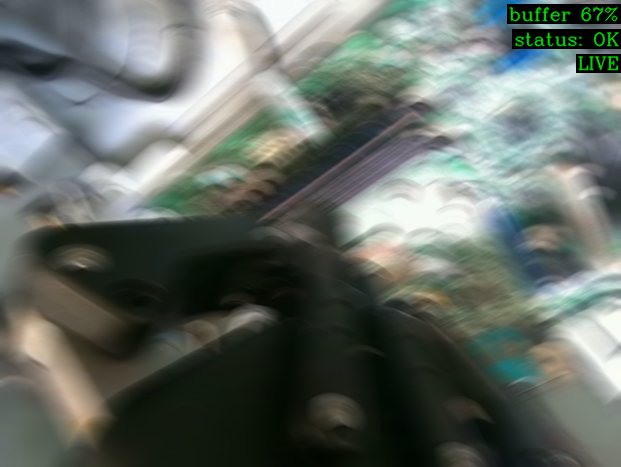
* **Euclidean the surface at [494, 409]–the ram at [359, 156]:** 0.12 m.
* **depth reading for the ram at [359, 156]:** 0.17 m.
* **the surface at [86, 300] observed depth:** 0.06 m.
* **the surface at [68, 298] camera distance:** 0.06 m.
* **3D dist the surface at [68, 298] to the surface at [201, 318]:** 0.04 m.
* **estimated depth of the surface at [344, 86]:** 0.19 m.
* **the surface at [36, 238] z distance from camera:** 0.07 m.
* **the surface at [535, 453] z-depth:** 0.08 m.
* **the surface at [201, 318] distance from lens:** 0.10 m.
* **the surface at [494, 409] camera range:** 0.09 m.
